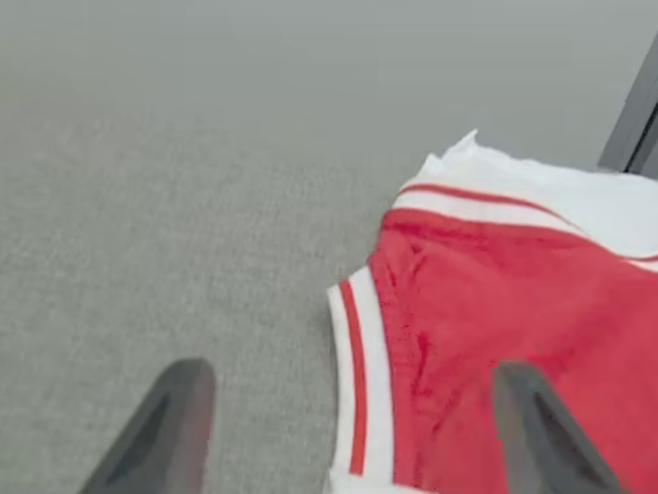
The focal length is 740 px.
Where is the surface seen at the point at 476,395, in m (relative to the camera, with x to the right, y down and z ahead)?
(0.042, 0.042, 0.201)

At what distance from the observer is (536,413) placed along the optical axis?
0.090 metres

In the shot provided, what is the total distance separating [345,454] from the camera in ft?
0.606

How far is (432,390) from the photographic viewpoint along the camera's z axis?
206 millimetres

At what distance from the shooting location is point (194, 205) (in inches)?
11.10

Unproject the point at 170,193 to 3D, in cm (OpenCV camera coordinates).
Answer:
(-5.9, -1.9, 28.8)

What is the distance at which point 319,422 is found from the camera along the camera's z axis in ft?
0.647

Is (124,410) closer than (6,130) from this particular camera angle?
Yes

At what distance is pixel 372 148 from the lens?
36.6cm

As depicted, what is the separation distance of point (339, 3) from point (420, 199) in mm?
429

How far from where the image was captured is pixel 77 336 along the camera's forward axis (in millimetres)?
211

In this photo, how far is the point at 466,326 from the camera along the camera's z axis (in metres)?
0.228

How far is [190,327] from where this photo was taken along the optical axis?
221 millimetres

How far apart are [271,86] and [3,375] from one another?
54.7 centimetres

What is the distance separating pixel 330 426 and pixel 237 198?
12.3 centimetres

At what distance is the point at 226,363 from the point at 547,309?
10.9 cm

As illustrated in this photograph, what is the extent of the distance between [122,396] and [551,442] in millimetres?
137

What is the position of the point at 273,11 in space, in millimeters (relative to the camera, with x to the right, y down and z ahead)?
(-47, -204, 676)

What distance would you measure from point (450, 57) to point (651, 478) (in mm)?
544
